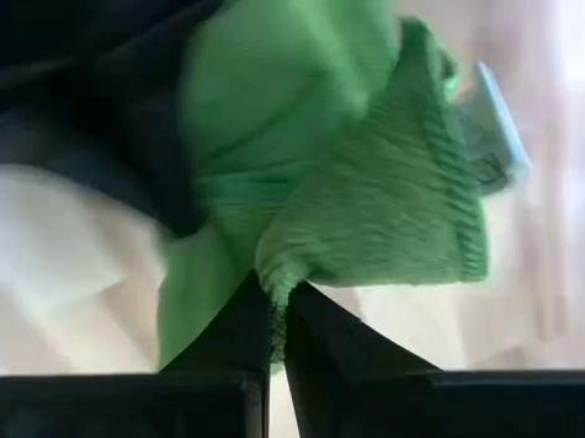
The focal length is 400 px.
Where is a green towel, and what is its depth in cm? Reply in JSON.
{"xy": [336, 185], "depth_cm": 8.7}
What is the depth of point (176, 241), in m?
0.121
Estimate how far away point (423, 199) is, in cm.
8.2
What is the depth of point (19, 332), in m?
0.169
